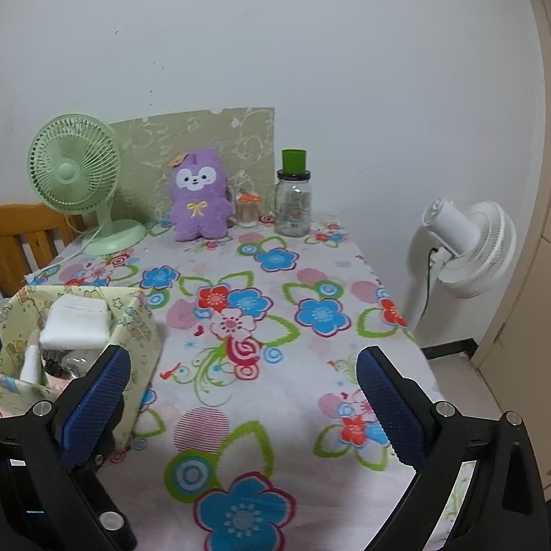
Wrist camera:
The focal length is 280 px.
- Wedging a spacer between the green desk fan at (75,158) and the purple plush toy, should it be placed just right or left of the purple plush toy in the image?
- Left
- Suppose you set the white towel at (78,322) and the purple plush toy one over the other. Which one could be fully concealed beneath the other, the purple plush toy or the white towel at (78,322)?
- The white towel
- Compared with the spot now at the image centre, does the white fan at (478,241) slip out of the picture later or earlier when the camera turns right?
- Later
- Should the robot plan a narrower path for the purple plush toy than for the white towel at (78,322)?
- No
- Would a gripper nudging the white fan at (478,241) straight to the image's vertical midline push it left or right?
- Left
- If the purple plush toy should be pushed toward the green desk fan at (75,158), do the fingers go on its left or right side in the camera image?
- Right
